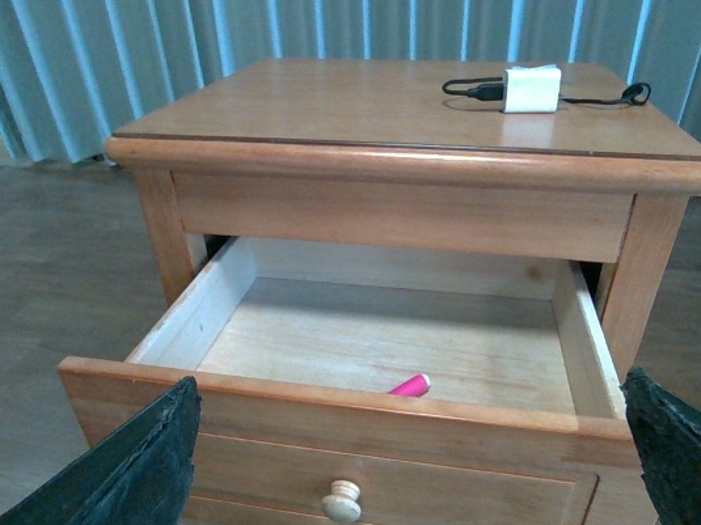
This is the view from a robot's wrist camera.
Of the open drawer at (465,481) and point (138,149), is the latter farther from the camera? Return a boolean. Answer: True
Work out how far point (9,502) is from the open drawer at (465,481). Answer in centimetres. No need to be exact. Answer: 70 centimetres.
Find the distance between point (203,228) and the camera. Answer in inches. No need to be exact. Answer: 19 inches.
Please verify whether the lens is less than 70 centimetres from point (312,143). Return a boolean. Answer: True
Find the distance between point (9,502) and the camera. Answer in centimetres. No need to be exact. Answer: 71 centimetres.
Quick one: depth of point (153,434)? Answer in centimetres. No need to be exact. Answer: 8 centimetres.
